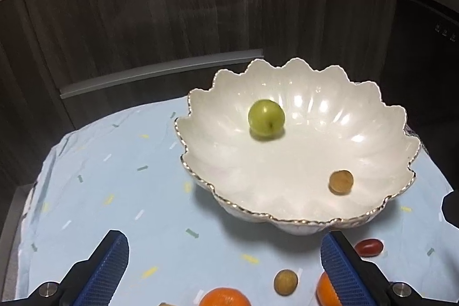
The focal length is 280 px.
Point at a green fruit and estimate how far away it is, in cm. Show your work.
Position in the image: (266, 118)
Opposite edges: (248, 120), (285, 120)
Size in the image = 285 - 248 = 37 px
Real size: about 4.9 cm
Depth = focal length * real size / size in the image = 280 * 4.9 / 37 = 37.1 cm
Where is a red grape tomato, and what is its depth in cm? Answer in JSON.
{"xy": [369, 247], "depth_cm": 23.8}
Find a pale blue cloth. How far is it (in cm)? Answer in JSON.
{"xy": [102, 178], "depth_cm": 33.7}
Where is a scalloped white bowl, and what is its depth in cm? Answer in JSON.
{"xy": [385, 142], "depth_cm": 30.7}
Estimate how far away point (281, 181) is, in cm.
31.5
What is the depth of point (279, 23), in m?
0.65
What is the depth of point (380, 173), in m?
0.29
